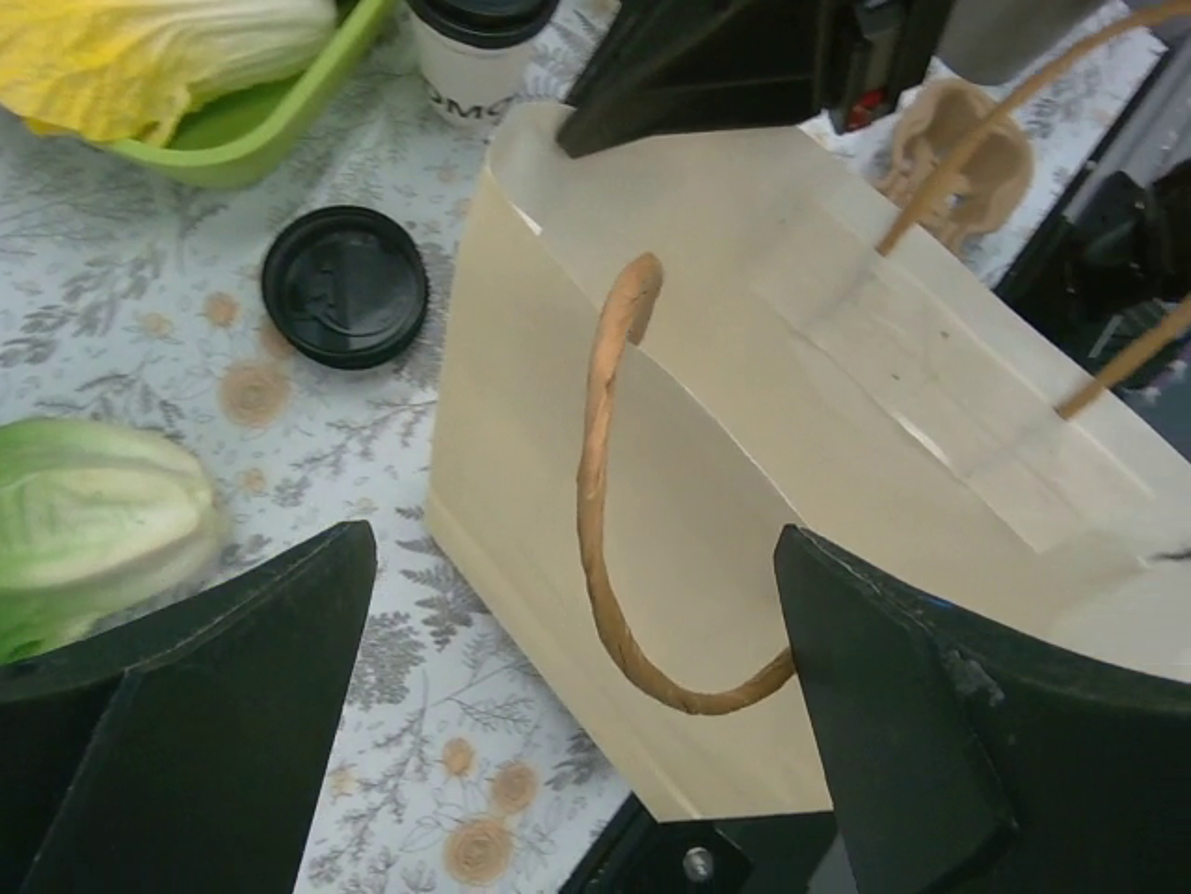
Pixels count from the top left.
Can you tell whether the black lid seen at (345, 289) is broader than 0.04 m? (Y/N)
Y
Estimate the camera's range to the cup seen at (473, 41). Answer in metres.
Estimated at 0.380 m.
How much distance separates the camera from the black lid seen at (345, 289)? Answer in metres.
I'd say 0.425 m.
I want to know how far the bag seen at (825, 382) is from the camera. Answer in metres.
0.287 m, roughly.
